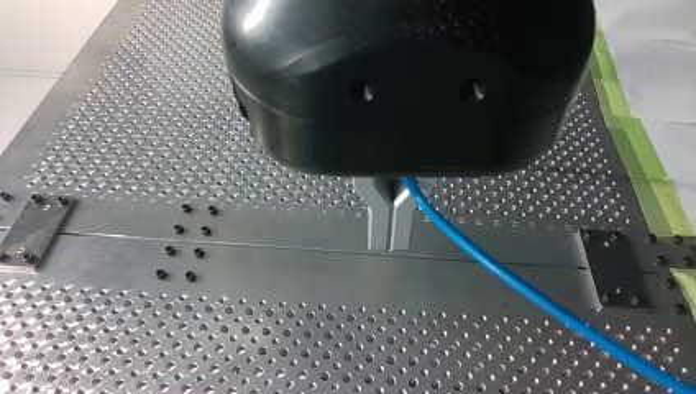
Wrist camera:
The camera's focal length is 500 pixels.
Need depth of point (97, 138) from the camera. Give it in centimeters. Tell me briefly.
About 65.1 cm.
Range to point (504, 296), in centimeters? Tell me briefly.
Roughly 51.1 cm.
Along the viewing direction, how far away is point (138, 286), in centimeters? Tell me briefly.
Close to 50.8 cm.
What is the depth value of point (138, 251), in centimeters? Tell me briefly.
About 53.5 cm.
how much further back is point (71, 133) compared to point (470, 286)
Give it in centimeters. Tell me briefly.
Roughly 13.8 cm farther from the camera.
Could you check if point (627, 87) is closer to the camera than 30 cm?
No
